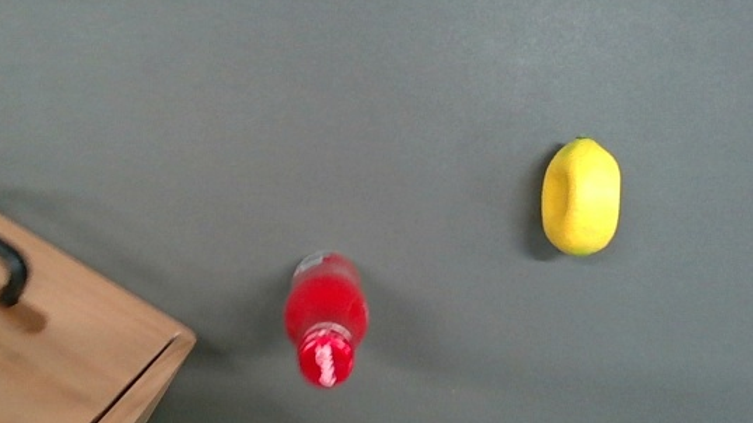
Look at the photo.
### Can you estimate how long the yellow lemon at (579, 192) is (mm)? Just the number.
85

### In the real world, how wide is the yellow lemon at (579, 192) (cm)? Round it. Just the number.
5

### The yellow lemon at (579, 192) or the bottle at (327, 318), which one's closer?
bottle

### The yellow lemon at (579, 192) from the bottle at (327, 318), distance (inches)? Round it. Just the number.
9

